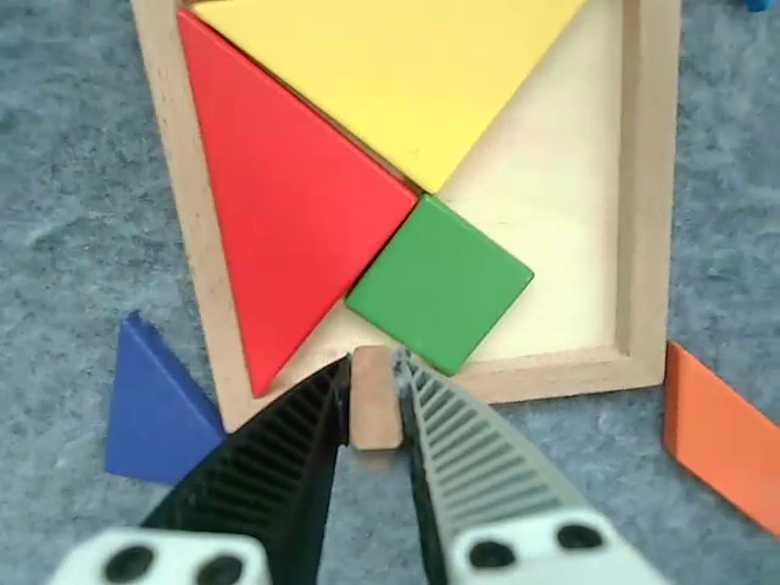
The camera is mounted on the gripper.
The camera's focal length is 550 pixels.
The width of the green square is four centimetres.
